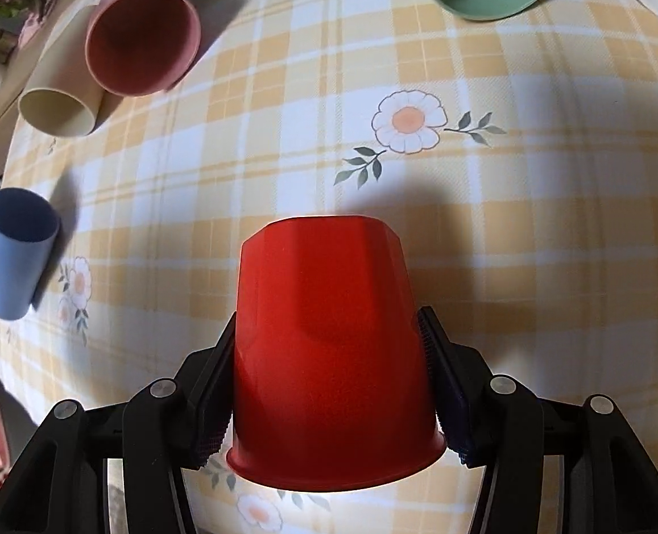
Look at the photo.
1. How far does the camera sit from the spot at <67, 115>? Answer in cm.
21.6cm
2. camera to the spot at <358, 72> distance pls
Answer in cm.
14.3cm
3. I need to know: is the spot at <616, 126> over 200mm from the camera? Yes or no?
no
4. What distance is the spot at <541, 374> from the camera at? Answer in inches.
4.3in
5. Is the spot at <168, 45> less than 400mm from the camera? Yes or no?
yes
